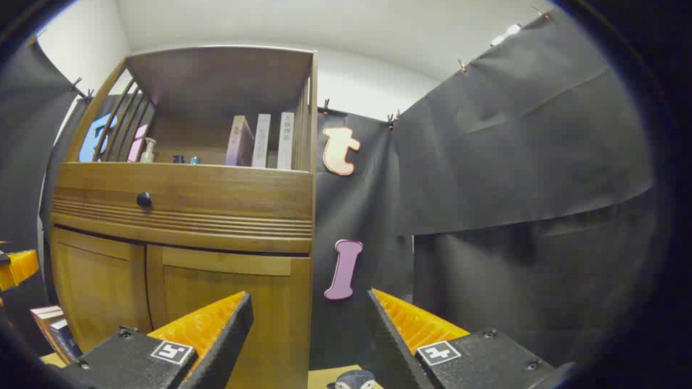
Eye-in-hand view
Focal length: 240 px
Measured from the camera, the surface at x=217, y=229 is 33.6 centimetres away.
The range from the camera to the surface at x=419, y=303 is 111.5 centimetres.
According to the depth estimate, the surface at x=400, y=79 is 185.7 centimetres from the camera.
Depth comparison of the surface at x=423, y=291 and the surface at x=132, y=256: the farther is the surface at x=423, y=291.
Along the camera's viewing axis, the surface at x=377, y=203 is 134.6 centimetres out.
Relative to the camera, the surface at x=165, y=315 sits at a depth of 25.3 centimetres.
